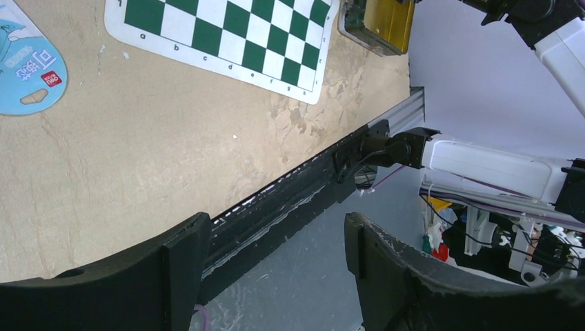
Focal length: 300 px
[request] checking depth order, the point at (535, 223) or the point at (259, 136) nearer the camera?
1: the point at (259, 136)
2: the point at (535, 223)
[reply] 1
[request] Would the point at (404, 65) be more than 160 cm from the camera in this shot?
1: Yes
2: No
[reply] 2
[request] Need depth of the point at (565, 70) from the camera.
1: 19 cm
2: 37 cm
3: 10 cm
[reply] 2
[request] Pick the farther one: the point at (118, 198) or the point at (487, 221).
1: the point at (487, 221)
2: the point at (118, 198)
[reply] 1
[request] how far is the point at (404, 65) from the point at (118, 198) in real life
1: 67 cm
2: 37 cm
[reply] 1
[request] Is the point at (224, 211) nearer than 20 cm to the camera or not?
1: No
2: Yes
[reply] 1
